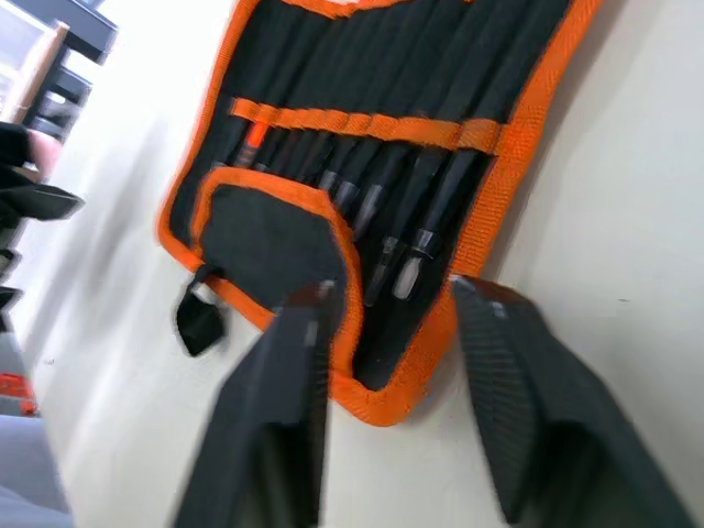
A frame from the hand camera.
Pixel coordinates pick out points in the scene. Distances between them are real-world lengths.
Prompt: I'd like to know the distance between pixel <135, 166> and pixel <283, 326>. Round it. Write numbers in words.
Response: Thirty-three centimetres

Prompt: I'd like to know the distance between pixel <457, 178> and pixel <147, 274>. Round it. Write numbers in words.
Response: Twenty-one centimetres

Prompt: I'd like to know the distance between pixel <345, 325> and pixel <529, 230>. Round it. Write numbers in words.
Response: Six centimetres

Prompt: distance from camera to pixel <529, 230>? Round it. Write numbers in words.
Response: Twelve centimetres

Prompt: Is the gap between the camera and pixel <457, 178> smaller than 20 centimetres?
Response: Yes

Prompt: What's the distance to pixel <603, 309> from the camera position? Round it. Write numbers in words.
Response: Ten centimetres

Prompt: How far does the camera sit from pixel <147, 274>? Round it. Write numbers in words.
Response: Twenty-seven centimetres

